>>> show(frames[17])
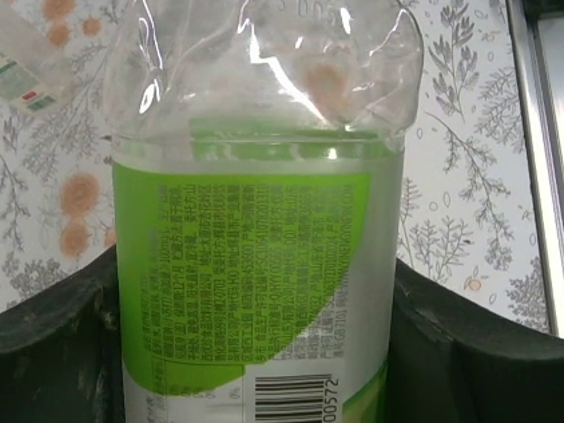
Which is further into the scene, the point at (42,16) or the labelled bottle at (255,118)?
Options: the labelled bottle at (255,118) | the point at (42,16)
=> the point at (42,16)
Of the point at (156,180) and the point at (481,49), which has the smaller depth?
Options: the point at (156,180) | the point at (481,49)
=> the point at (156,180)
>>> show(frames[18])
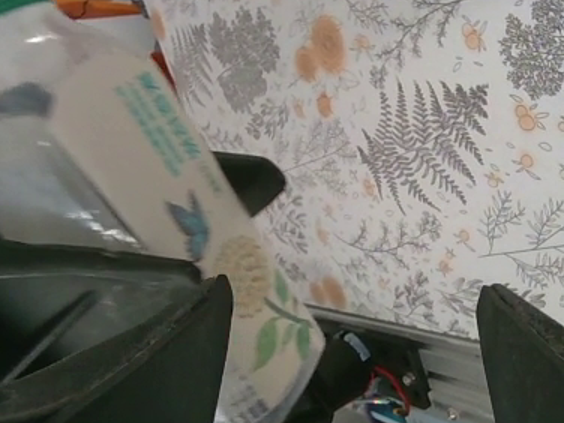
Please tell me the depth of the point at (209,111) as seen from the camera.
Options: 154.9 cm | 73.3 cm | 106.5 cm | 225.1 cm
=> 73.3 cm
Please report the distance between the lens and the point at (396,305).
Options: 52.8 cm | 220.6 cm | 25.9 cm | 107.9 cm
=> 52.8 cm
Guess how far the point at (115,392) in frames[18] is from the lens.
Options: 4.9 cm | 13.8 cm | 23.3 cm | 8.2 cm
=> 8.2 cm
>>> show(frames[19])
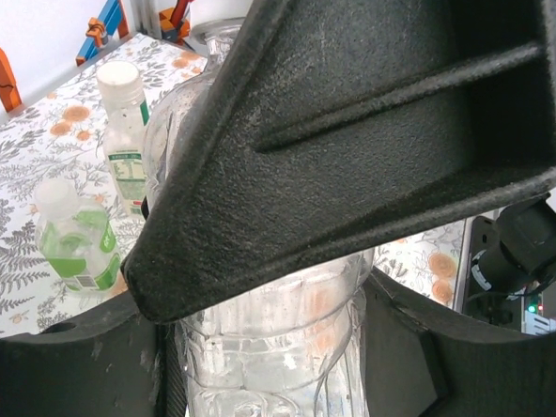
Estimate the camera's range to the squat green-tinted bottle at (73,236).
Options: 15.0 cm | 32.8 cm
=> 32.8 cm
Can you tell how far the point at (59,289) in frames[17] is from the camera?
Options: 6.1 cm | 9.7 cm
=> 9.7 cm
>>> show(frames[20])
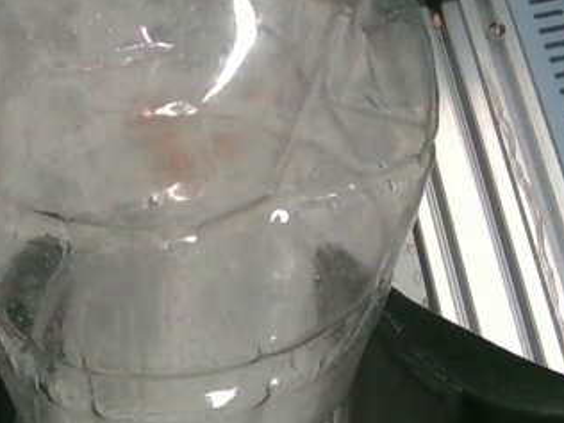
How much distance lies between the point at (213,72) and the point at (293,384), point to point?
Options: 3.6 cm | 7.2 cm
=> 3.6 cm
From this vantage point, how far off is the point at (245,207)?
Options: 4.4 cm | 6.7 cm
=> 6.7 cm
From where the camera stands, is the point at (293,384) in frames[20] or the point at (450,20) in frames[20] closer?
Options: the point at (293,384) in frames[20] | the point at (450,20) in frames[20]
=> the point at (293,384) in frames[20]
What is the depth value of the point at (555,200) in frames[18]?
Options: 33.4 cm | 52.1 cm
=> 33.4 cm
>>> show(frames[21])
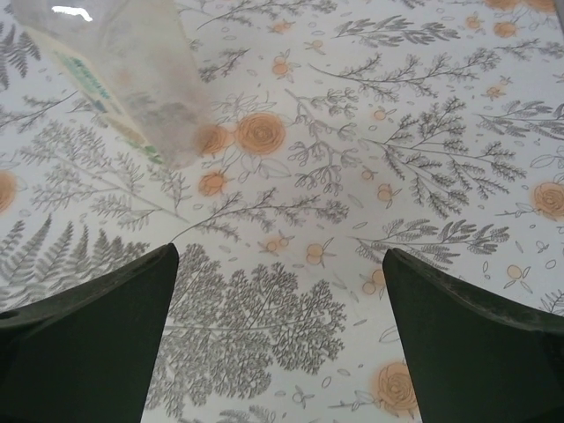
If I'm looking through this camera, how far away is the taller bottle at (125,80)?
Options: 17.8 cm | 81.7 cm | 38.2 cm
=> 17.8 cm
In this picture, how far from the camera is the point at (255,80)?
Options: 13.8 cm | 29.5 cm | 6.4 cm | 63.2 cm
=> 29.5 cm
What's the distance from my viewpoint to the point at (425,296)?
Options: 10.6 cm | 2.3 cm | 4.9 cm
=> 10.6 cm
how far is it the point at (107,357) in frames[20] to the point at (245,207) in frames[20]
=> 2.1 cm
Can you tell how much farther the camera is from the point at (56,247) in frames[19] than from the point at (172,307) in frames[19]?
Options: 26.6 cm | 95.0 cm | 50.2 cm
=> 26.6 cm
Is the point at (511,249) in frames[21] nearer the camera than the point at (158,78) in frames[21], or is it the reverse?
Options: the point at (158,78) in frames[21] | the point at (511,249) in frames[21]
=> the point at (158,78) in frames[21]
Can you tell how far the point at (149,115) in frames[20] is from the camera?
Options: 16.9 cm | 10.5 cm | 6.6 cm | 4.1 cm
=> 6.6 cm
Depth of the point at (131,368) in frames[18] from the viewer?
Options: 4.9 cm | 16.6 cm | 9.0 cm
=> 9.0 cm
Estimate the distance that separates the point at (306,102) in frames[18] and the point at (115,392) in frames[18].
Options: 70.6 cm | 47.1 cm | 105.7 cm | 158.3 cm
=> 47.1 cm
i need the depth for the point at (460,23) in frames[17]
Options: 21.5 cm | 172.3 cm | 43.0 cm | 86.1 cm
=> 43.0 cm
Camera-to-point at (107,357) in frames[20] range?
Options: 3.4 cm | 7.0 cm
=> 7.0 cm
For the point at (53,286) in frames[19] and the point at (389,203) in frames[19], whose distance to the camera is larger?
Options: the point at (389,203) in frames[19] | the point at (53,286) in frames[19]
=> the point at (53,286) in frames[19]
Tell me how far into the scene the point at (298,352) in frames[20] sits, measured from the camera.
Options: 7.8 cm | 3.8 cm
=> 7.8 cm
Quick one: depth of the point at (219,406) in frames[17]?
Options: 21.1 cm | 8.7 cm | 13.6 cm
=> 8.7 cm
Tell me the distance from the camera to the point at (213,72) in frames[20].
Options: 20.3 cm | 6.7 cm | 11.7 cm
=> 6.7 cm
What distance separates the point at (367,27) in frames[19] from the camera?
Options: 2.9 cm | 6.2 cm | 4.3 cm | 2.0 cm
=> 6.2 cm
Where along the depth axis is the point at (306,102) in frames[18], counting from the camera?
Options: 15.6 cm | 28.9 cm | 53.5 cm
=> 53.5 cm
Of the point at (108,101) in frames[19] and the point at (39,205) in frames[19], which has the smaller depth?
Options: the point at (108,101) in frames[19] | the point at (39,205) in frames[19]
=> the point at (39,205) in frames[19]
